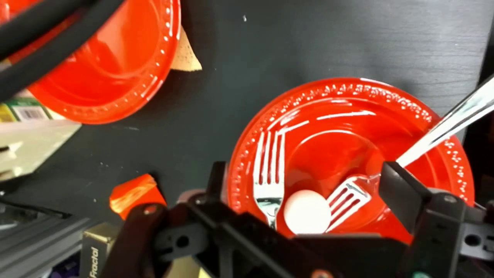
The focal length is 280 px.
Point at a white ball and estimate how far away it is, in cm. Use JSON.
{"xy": [308, 211], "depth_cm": 24.2}
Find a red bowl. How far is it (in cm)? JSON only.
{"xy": [332, 155], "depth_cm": 25.1}
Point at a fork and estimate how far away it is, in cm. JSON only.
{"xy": [428, 141], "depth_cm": 17.7}
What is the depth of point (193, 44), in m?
0.27
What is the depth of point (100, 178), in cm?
31.2
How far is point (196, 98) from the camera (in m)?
0.28
